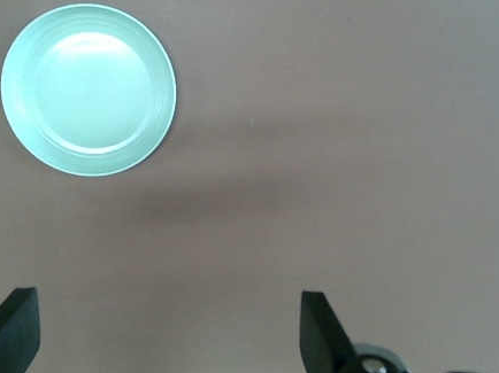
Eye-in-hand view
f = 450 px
> Measured only along the gripper's pointing direction, how far away from the fingertips is the green plate at pixel (x=86, y=87)?
A. 56.9 inches B. 15.0 inches C. 111.0 inches D. 29.2 inches
B
> Up or down, in the image from the gripper's camera, to point the fingers at the green plate at pixel (x=86, y=87)?
A. up B. down
A
> Is the green plate at pixel (x=86, y=87) further left than the gripper is?
A. No B. Yes
B
